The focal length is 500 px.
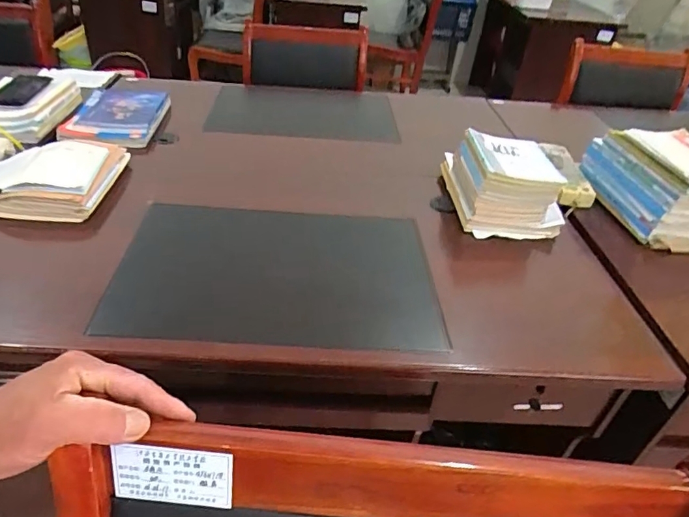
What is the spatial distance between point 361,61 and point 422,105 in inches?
16.00

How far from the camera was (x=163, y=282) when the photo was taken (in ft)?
2.882

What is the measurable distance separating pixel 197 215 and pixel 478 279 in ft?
1.853

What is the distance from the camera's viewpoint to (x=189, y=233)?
36.90 inches

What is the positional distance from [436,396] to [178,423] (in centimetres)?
52.2

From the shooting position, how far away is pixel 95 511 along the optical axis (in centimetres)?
31.9

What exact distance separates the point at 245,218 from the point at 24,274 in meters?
0.433

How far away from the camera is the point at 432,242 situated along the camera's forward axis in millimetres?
1055

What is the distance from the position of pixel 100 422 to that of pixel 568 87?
2.202m

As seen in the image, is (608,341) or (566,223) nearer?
(608,341)

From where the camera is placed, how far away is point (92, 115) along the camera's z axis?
130.6 cm

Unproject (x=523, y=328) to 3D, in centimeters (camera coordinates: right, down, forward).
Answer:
(30.4, 12.0, 87.8)

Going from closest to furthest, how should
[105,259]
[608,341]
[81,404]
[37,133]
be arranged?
1. [81,404]
2. [608,341]
3. [105,259]
4. [37,133]

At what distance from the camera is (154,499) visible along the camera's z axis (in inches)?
13.16

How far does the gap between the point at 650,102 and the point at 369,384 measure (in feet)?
6.291

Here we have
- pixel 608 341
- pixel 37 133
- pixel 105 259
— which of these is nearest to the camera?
pixel 608 341

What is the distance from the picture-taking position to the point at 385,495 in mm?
334

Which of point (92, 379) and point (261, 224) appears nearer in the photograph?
point (92, 379)

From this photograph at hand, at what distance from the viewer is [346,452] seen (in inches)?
12.88

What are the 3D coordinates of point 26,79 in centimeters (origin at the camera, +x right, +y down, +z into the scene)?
(-94.0, -52.8, 142.5)

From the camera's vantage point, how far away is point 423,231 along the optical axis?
1.072m

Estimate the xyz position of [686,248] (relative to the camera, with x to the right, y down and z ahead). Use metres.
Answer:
(0.673, -0.019, 1.036)

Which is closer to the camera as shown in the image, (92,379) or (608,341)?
(92,379)
